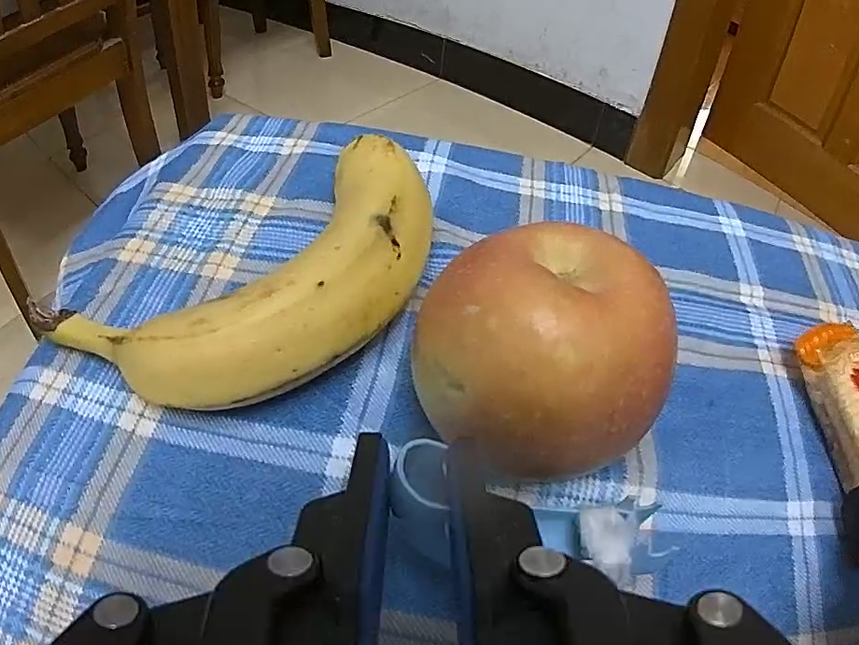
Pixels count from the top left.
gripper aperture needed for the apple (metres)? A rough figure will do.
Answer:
Looks like 0.07 m.
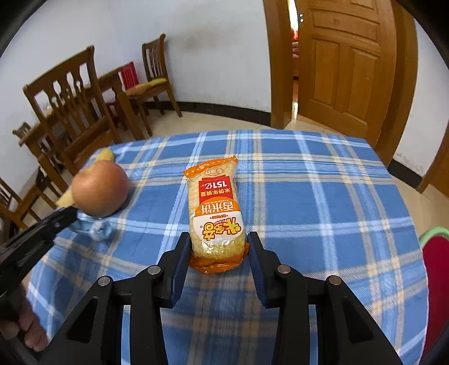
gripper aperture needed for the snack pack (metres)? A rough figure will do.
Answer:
Looks like 0.04 m.
